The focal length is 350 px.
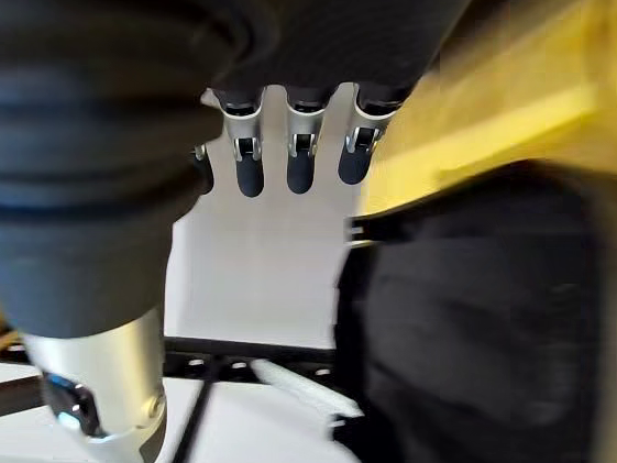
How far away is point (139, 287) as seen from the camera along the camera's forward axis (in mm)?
64

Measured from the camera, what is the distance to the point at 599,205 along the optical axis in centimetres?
11.4

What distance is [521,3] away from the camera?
0.551 feet

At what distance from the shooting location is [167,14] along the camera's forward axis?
0.046 metres

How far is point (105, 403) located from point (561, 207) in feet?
0.519

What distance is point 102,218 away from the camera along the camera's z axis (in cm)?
5.1

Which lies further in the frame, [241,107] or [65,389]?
[241,107]

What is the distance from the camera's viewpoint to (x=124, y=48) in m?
0.044

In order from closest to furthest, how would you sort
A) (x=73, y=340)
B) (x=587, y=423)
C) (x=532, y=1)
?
(x=73, y=340)
(x=587, y=423)
(x=532, y=1)

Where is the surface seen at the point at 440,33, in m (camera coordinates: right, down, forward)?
(0.027, -0.041, 0.077)

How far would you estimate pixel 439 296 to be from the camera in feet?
0.619

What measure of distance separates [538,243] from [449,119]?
9.9 centimetres

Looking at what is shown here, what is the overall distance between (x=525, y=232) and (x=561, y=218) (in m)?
0.015

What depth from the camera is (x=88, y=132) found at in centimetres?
4.4

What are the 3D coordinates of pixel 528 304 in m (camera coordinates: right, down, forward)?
(0.089, 0.030, 0.147)

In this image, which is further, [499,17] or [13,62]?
[499,17]

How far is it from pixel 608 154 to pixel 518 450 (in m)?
0.118

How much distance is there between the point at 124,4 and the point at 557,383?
0.169 m

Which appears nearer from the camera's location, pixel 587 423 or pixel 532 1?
pixel 587 423

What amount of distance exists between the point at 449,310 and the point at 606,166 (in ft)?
0.286

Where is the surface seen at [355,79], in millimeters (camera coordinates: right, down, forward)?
(11, -37, 88)

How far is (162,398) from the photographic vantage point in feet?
0.271

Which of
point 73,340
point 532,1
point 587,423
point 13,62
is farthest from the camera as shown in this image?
point 532,1
